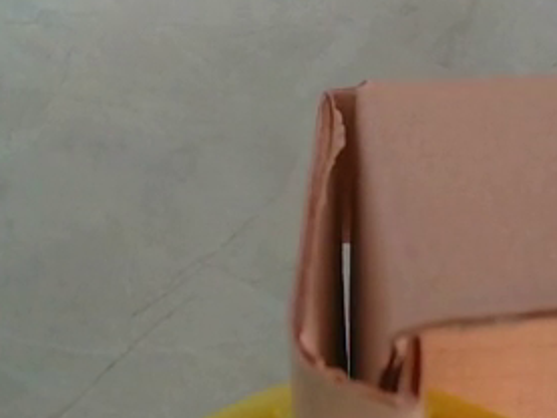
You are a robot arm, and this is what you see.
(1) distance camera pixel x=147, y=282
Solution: ~24.8 cm
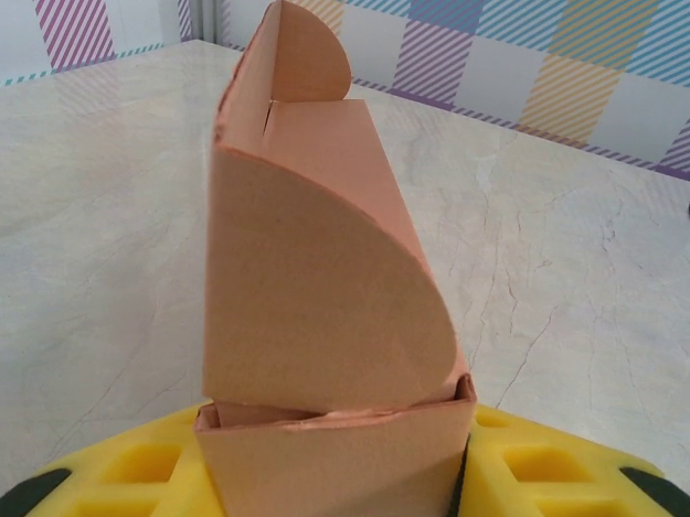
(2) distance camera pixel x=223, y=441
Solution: ~6.0 cm
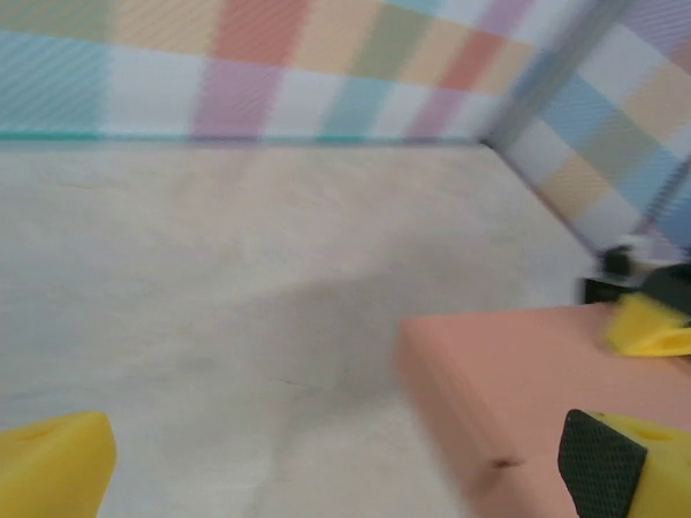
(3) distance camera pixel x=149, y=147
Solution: ~42.0 cm
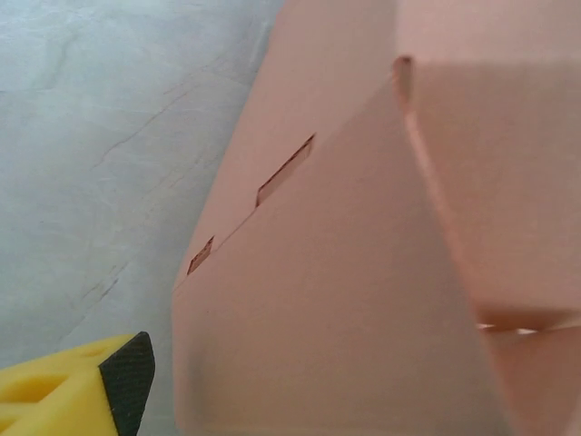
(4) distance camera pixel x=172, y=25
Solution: ~20.5 cm
